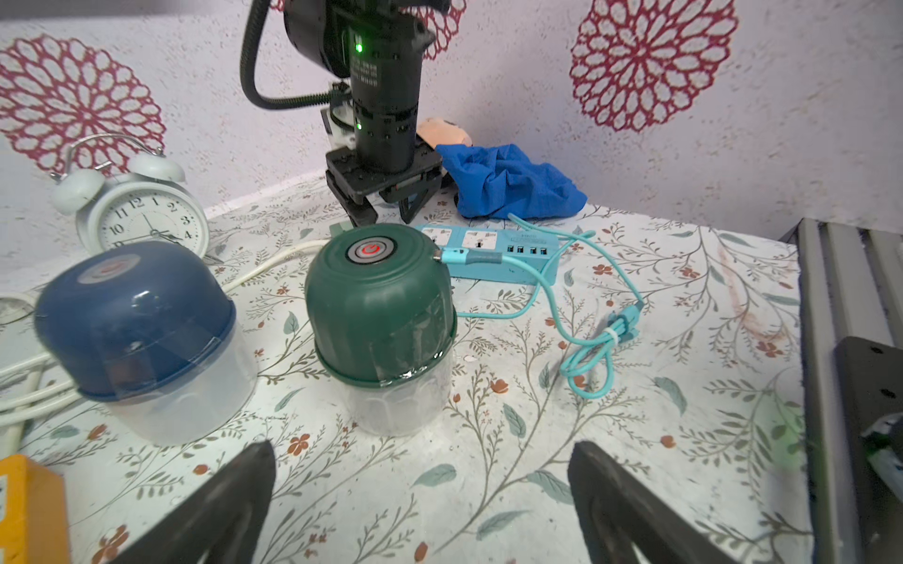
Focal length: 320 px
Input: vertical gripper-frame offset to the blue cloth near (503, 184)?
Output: Offset is 0.6 cm up.
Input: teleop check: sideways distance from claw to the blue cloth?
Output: About 9.6 cm to the right, I think.
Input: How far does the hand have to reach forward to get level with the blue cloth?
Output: 35.4 cm or so.
